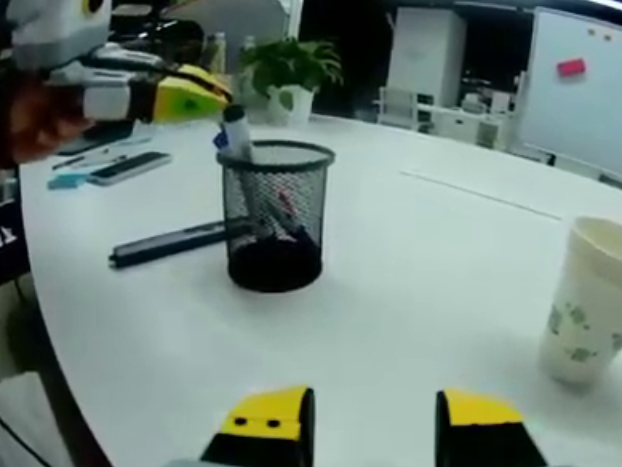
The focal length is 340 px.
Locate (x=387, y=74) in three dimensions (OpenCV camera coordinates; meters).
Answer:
(1.277, -2.861, 5.442)

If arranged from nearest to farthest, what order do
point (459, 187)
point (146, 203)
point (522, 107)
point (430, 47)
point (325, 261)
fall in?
1. point (325, 261)
2. point (146, 203)
3. point (459, 187)
4. point (522, 107)
5. point (430, 47)

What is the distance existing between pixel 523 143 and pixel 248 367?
1319mm

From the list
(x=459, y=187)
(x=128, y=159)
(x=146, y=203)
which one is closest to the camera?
(x=146, y=203)

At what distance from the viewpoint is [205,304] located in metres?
0.236

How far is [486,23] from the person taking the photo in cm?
449.8

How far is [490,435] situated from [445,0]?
621.1 cm

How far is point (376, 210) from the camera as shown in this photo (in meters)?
0.418

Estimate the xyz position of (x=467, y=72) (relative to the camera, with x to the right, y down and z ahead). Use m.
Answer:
(2.696, -2.930, 5.074)

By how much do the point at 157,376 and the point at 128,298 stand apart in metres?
0.087

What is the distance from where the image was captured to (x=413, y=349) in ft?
0.648

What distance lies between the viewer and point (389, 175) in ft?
1.911

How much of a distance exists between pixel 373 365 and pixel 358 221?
0.217 metres

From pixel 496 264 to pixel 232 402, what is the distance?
10.66 inches

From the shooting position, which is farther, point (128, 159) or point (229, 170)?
point (128, 159)

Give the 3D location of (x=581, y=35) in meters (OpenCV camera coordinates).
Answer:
(0.958, -0.757, 0.783)

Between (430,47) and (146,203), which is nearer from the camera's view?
(146,203)

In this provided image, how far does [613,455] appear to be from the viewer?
0.095 meters

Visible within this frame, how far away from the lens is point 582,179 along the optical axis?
0.765 m

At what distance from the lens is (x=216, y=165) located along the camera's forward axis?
0.591m

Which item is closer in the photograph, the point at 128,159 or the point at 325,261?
the point at 325,261

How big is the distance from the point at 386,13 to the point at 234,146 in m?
6.081

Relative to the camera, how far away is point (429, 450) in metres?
0.131
